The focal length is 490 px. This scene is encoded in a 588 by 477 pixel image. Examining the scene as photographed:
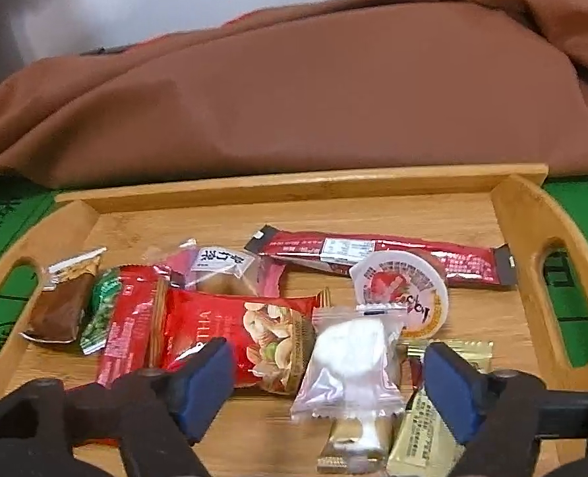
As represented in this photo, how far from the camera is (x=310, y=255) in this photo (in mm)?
276

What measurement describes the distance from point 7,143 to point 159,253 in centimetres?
22.3

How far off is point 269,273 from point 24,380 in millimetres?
164

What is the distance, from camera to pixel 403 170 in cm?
32.6

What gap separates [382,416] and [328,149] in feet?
0.701

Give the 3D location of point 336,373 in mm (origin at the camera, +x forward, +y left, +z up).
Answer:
(198, -17, -56)

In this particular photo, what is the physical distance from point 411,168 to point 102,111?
0.261 m

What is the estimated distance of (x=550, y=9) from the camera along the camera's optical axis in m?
0.402

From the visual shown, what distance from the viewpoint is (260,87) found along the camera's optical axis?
0.386 meters

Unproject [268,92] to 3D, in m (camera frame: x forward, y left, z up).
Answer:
(0.384, 0.021, 0.117)

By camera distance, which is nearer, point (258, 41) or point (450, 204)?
point (450, 204)

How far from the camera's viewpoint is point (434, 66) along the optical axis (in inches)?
15.13

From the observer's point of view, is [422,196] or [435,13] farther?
[435,13]

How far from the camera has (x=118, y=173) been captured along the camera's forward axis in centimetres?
39.5

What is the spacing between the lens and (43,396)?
0.082m

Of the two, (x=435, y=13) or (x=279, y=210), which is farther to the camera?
(x=435, y=13)

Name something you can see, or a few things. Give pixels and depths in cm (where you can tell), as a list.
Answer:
- brown cloth (312, 87): 38.2 cm
- bamboo tray (523, 212): 27.9 cm
- jelly cup (401, 294): 23.2 cm
- white candy (354, 370): 19.5 cm
- red nut bag (233, 337)

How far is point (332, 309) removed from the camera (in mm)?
234
